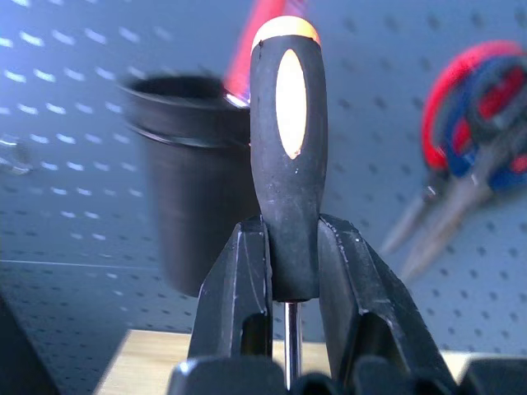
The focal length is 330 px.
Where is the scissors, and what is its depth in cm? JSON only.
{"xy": [483, 141], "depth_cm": 20.0}
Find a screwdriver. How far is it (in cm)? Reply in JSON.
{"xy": [288, 77], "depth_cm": 9.3}
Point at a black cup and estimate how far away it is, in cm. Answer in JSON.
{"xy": [196, 135], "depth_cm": 13.7}
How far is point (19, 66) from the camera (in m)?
0.234
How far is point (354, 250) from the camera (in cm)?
7.7
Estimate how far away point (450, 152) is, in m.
0.213
